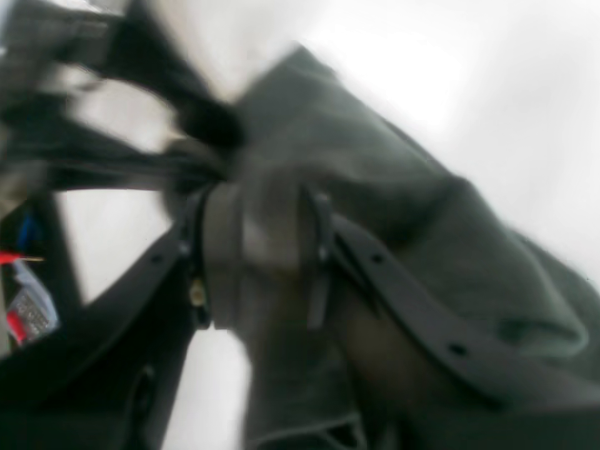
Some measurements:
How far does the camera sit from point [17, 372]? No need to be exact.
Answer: 2 inches
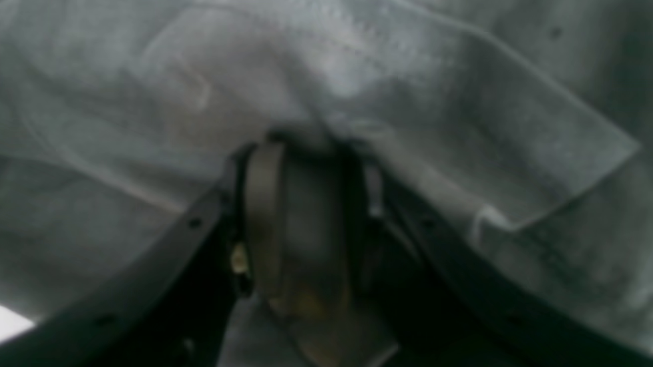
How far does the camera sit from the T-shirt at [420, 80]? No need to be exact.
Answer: 4 inches
